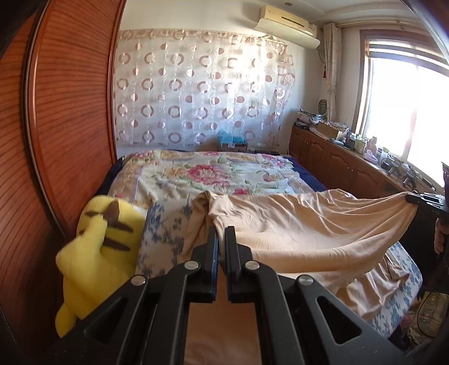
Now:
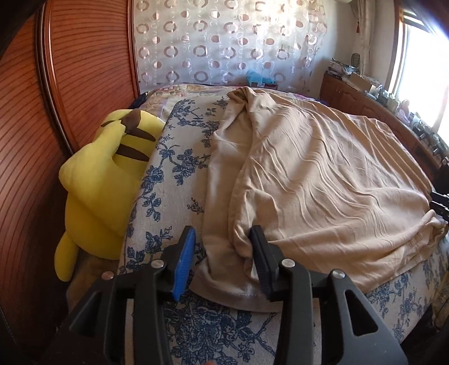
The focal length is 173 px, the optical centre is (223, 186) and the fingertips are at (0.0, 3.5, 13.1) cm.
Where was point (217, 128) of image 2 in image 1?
[182, 247]
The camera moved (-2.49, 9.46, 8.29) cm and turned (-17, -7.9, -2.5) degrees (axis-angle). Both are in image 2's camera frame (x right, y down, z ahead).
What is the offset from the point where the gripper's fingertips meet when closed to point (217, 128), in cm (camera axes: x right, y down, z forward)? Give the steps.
Same point in image 1: (182, 247)
Lens distortion: too large to triangulate
Depth by eye ≈ 23.4 cm
Right of the camera ≈ -0.8 cm
Down from the camera ≈ -8.2 cm
From the fingertips = (right, down, depth) − fingertips = (-0.8, -8.2, 23.4) − (0.0, 3.5, 13.1) = (-0.8, -11.7, 10.3) cm
If I closed now, would that point be between the fingertips? no
